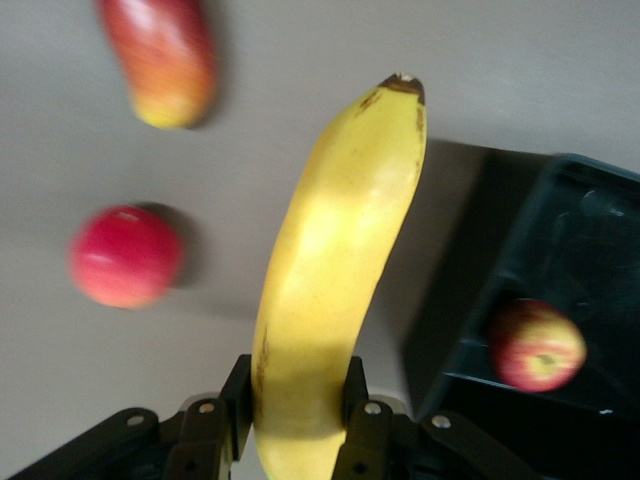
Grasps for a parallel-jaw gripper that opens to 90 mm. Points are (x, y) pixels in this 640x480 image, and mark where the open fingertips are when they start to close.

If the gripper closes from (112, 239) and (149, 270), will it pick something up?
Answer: No

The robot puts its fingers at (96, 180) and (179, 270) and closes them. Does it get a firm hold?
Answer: No

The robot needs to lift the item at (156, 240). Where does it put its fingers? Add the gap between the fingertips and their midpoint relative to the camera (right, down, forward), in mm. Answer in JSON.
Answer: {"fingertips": [[87, 211], [172, 294]], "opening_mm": 90, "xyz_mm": [-152, 8, 305]}

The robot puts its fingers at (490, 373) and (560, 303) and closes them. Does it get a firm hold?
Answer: Yes

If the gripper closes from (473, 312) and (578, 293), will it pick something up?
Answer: No

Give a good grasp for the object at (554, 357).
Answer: [[482, 368], [570, 309]]

